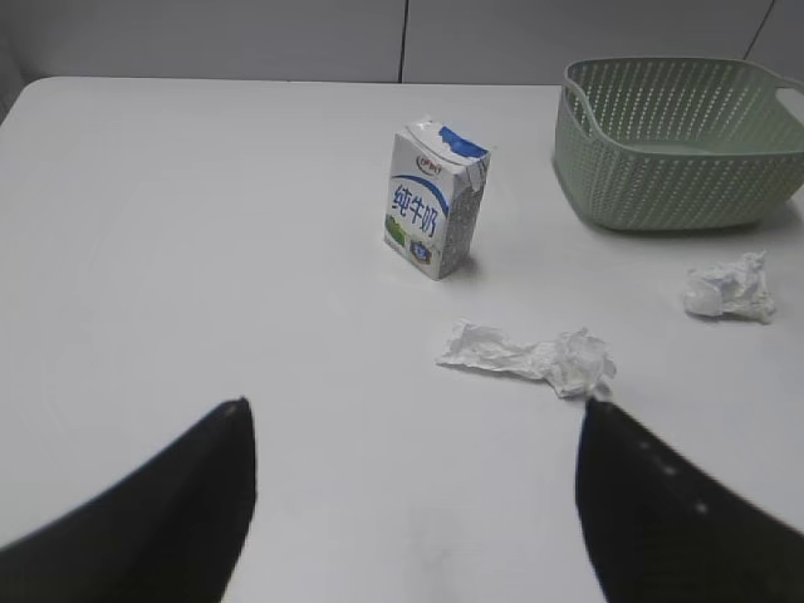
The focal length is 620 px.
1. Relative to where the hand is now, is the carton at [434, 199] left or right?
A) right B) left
A
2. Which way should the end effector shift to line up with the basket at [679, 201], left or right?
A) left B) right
B
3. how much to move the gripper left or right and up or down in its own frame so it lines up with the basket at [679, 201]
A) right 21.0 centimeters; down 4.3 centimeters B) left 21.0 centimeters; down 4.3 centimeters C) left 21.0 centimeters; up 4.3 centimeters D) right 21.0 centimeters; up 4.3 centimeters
A
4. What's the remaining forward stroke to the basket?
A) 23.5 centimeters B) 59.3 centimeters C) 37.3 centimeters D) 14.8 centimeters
C
